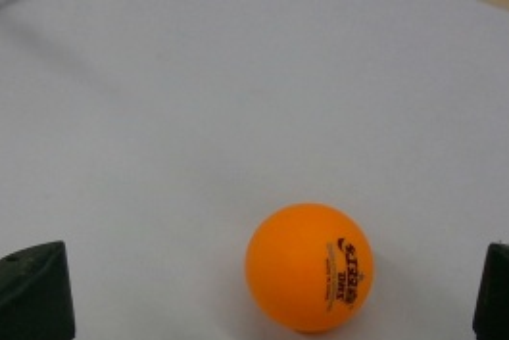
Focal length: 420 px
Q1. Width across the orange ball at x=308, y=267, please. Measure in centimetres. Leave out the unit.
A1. 3.7

